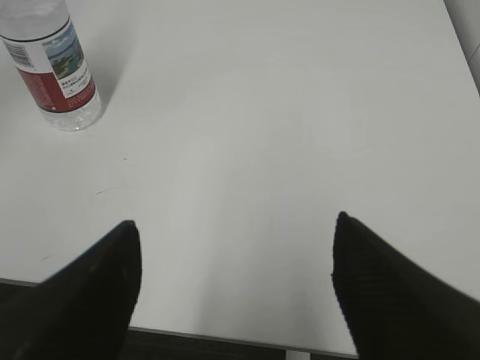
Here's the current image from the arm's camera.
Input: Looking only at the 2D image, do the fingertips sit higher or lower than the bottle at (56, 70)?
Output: lower
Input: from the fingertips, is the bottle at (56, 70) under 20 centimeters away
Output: no
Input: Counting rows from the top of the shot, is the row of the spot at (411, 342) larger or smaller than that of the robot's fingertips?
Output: larger
